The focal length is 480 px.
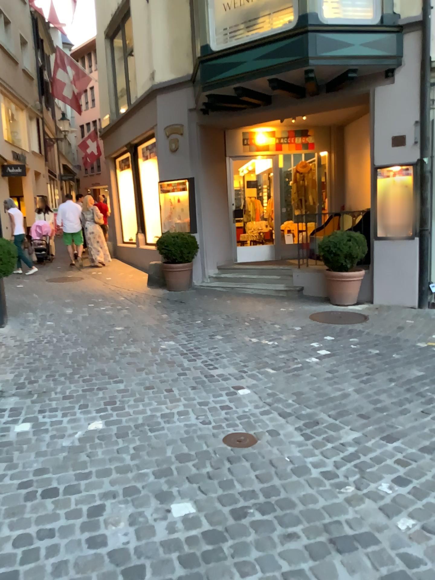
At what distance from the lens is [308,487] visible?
92.0 inches

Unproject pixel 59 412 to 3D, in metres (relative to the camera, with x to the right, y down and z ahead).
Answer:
(-1.08, 0.88, 3.28)

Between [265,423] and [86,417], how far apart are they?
1188 millimetres

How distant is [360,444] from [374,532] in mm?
796

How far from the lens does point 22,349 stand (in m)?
4.84

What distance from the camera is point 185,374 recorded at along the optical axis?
405cm

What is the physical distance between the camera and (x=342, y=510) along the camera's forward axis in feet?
7.05

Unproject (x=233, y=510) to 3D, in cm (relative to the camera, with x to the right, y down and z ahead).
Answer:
(8, 102, 217)

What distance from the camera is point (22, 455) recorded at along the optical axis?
2.69 metres

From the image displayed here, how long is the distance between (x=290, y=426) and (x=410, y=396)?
101cm

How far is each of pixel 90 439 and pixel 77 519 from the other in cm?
77

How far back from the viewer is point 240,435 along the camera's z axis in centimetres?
292

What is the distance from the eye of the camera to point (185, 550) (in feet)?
6.27

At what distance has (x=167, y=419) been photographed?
125 inches

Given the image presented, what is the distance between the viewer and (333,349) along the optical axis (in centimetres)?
462

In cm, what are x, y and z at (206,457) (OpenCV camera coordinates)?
(-6, 96, 266)
